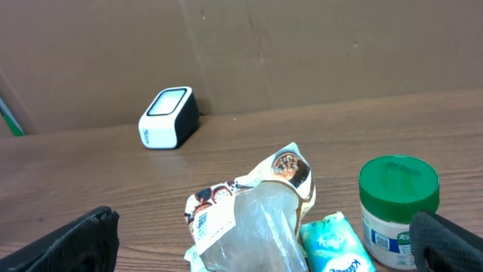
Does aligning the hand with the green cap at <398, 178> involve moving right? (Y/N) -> Y
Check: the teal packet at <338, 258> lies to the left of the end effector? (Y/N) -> N
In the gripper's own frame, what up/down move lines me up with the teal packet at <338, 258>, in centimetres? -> Down: 14.9 centimetres.
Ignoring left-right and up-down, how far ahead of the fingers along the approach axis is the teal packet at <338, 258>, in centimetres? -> 10.9 centimetres.
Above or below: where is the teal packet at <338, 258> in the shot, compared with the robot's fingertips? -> Below.
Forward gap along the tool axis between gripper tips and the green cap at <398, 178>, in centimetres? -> Approximately 13.6 centimetres.
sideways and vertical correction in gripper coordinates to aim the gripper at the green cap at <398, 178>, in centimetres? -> Right: 10.9 centimetres, down: 8.3 centimetres.
